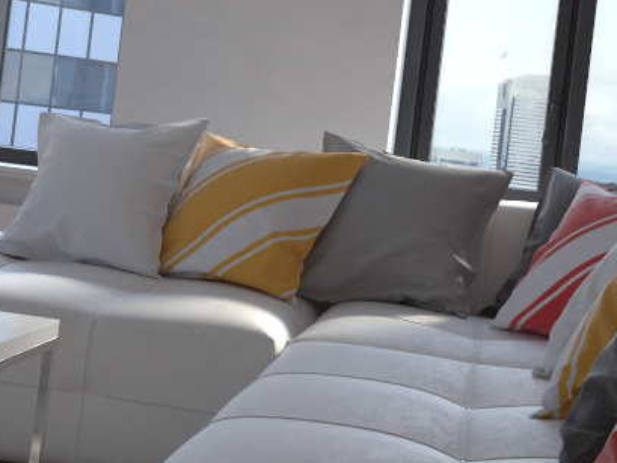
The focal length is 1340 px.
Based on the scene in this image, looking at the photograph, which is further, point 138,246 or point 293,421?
point 138,246

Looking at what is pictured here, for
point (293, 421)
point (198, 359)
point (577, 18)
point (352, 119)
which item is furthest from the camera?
point (577, 18)

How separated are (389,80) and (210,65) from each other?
2.12ft

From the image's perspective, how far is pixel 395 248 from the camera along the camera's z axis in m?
3.49

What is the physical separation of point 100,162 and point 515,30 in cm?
204

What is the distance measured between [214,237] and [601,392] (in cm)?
178

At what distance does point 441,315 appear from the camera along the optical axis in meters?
3.41

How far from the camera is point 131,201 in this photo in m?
3.58

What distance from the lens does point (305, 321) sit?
134 inches

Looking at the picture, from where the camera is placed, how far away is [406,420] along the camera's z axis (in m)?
2.12

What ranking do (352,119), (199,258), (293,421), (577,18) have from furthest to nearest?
(577,18)
(352,119)
(199,258)
(293,421)

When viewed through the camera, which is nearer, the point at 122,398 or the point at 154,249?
the point at 122,398

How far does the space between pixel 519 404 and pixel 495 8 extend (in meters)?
2.90

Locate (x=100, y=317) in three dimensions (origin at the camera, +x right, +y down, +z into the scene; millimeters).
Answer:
(-459, 188, 2982)

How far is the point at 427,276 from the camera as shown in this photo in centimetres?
348

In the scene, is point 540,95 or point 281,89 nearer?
point 281,89

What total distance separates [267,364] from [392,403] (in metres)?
0.74

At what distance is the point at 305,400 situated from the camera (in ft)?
7.12

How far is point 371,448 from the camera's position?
1864mm

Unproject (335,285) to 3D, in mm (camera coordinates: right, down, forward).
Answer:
(71, 140, 3523)

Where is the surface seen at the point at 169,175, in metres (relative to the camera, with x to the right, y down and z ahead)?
(-0.38, -0.15, 3.67)

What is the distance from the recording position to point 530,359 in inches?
115

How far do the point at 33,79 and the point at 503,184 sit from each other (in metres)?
2.36
